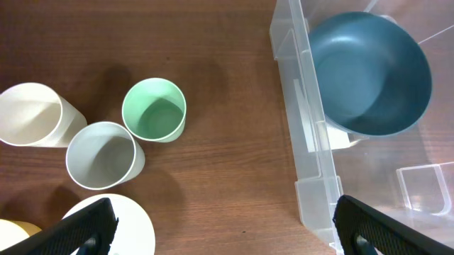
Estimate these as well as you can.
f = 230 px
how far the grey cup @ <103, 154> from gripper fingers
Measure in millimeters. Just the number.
288
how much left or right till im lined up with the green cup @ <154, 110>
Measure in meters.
left by 0.112
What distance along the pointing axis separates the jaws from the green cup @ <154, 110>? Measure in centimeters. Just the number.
25.6
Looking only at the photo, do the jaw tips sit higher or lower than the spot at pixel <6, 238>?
higher
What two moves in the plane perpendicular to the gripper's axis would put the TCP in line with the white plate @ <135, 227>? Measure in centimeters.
left by 12.1, down by 17.5
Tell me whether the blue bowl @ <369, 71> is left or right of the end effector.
right
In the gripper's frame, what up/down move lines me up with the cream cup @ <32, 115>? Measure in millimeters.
down by 45
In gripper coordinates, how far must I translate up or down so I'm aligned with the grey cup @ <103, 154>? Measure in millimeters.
down by 104
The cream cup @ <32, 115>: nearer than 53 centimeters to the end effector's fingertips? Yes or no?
yes
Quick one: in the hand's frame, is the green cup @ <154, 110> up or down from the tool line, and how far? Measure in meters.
down by 0.057
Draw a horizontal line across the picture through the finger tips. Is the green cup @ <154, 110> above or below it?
above
